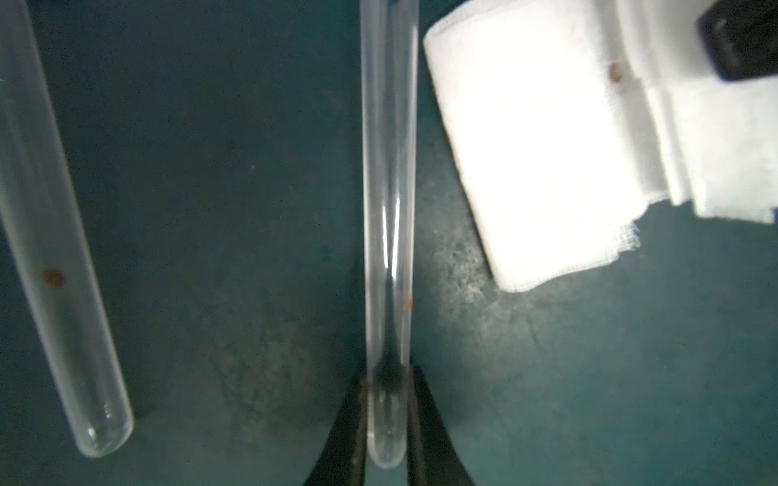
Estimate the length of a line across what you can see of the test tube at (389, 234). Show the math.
True size ≈ 1.6 cm
Edge pixels: (364, 234), (413, 234)
Size in pixels = 413 − 364 = 49 px
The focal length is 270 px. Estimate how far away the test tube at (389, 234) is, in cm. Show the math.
Distance from the camera = focal length × true size ÷ size in pixels = 270 × 1.6 ÷ 49 = 8.8 cm
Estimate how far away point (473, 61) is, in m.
0.08
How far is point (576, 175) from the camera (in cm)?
8.4
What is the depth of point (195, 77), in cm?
8.0
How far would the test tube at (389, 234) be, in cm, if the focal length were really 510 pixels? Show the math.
Distance from the camera = focal length × true size ÷ size in pixels = 510 × 1.6 ÷ 49 = 16.7 cm
